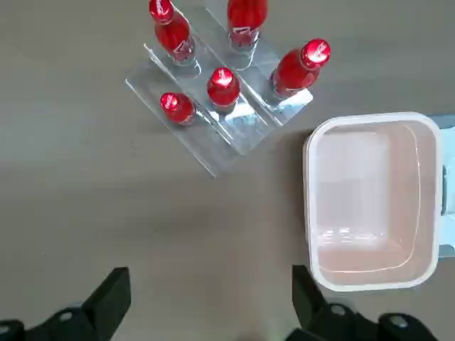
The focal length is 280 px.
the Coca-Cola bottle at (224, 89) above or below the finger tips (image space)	above
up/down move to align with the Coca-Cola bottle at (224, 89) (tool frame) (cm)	13.7 up
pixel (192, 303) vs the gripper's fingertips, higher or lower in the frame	lower
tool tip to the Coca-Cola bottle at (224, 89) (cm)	25.8
